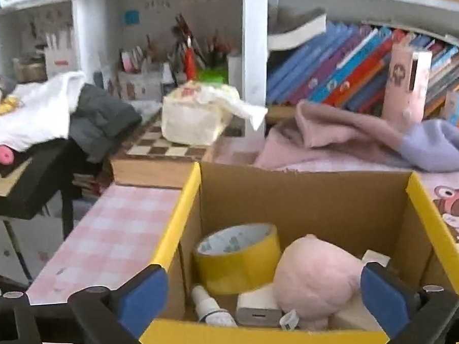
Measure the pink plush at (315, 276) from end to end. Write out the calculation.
Actual span ≈ 7.1 cm
Endpoints: (287, 311), (339, 248)
Span in the image = √((339 - 287)² + (311 - 248)²) = 82 px
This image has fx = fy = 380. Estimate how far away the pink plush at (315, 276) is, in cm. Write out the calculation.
Distance from the camera = focal length · actual span / span in the image = 380 · 7.1 / 82 = 32.9 cm
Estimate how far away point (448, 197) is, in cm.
57.2
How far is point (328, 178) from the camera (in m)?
0.393
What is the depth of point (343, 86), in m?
0.770
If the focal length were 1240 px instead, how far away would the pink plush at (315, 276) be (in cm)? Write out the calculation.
Distance from the camera = focal length · actual span / span in the image = 1240 · 7.1 / 82 = 107.4 cm
